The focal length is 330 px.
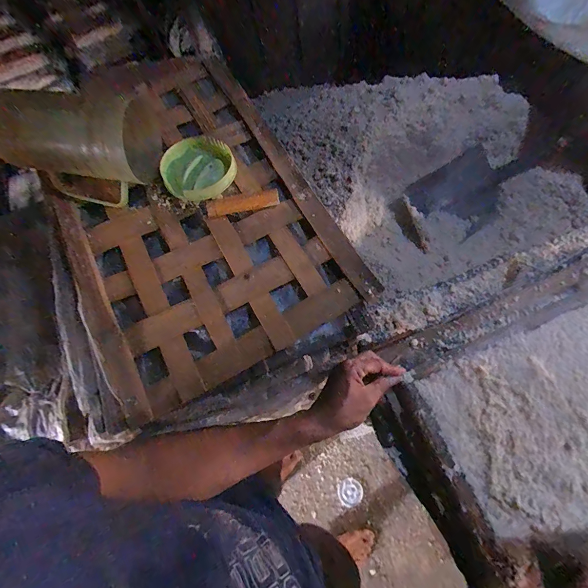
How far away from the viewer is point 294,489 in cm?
121.8

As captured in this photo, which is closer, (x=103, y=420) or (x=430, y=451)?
(x=103, y=420)

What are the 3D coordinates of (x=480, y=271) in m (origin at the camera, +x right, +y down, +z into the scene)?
(0.382, -0.046, 0.666)

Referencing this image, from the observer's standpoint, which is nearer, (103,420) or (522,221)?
(103,420)

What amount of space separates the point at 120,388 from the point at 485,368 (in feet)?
1.589

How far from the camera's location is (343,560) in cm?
72.9

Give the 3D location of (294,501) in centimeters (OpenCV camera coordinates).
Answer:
(0.3, 76.8, 120.4)

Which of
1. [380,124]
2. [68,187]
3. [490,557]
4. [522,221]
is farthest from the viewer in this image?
[522,221]

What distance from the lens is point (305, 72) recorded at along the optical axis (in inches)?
40.20

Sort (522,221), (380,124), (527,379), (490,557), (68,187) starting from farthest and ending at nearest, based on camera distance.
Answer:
(522,221) > (380,124) > (68,187) > (527,379) > (490,557)

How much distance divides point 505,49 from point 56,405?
1420mm

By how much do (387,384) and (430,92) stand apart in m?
0.829

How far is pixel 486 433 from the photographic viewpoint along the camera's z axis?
0.425 m

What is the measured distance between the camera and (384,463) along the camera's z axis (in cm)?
124.8

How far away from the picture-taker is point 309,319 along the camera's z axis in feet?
1.399

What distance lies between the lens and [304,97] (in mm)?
1020

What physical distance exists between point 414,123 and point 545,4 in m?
0.437

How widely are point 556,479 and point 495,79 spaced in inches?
38.68

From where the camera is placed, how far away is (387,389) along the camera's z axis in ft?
1.510

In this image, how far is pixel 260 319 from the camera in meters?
0.432

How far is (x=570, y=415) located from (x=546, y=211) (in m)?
0.766

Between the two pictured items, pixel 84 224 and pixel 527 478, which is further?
pixel 84 224

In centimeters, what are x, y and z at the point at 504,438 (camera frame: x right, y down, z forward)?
(27.2, 18.6, 42.0)
